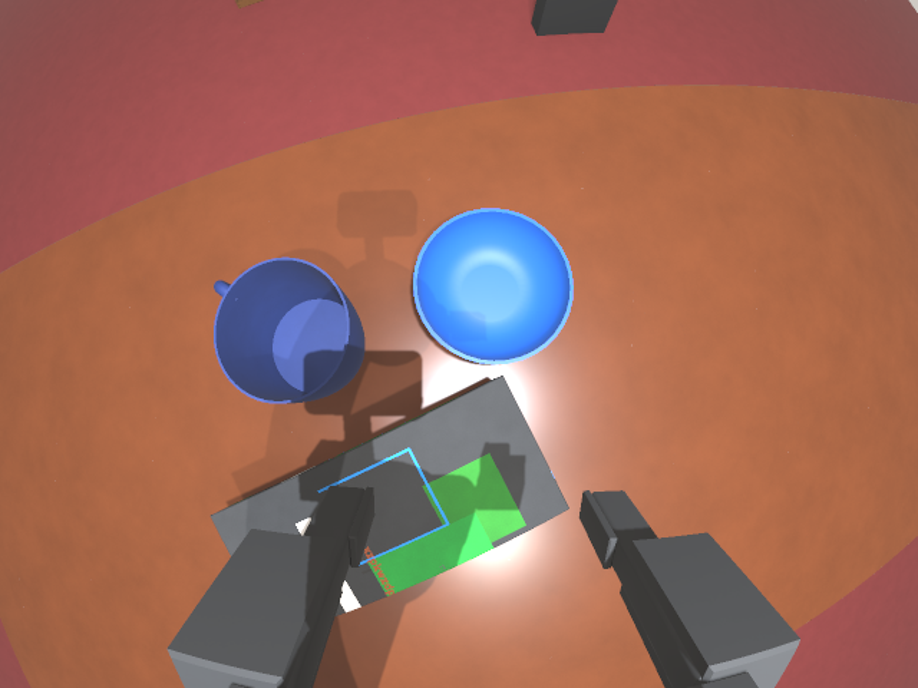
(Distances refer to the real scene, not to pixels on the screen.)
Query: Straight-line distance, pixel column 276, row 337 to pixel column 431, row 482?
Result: 191 mm.
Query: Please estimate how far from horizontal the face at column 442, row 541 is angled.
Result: 0°.
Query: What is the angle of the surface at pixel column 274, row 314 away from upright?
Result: 8°.
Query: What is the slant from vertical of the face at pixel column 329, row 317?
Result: 90°.
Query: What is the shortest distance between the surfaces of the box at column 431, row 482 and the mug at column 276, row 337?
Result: 44 mm.
